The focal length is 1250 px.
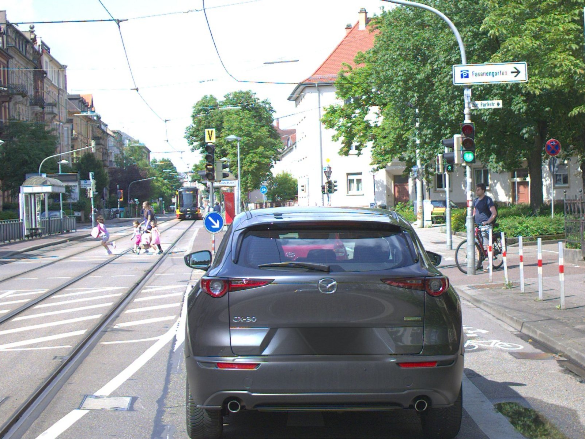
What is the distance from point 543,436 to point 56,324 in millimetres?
8932

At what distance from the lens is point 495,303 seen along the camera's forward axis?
1844 centimetres

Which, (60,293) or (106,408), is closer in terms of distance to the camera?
(106,408)

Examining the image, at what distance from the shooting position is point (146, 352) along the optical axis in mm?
13057

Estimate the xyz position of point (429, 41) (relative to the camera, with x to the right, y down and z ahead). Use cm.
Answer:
(495, -641, 4517)

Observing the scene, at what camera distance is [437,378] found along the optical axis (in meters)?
7.42

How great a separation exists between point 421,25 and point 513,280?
2336cm

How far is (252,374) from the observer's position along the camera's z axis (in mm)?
7392

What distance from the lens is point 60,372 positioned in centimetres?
1163

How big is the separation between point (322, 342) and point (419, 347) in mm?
581

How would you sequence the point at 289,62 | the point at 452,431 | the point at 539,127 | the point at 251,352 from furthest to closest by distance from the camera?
the point at 289,62 → the point at 539,127 → the point at 452,431 → the point at 251,352

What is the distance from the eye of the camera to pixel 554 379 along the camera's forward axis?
11.5 meters

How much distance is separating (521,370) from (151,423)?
14.1 feet

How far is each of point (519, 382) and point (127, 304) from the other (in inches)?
364

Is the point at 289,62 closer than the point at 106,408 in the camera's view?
No

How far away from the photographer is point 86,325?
16.0 metres

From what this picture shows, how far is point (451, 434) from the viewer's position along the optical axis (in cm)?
784

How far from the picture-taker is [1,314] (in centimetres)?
1791

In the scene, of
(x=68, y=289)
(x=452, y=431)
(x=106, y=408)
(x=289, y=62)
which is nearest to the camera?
(x=452, y=431)

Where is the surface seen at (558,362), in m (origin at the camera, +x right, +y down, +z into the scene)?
(2.69, 1.43, 12.63)

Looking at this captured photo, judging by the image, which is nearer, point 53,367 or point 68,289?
point 53,367

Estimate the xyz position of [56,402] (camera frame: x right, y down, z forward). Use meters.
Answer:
(-1.84, 1.42, 9.80)

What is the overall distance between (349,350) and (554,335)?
7.16 m
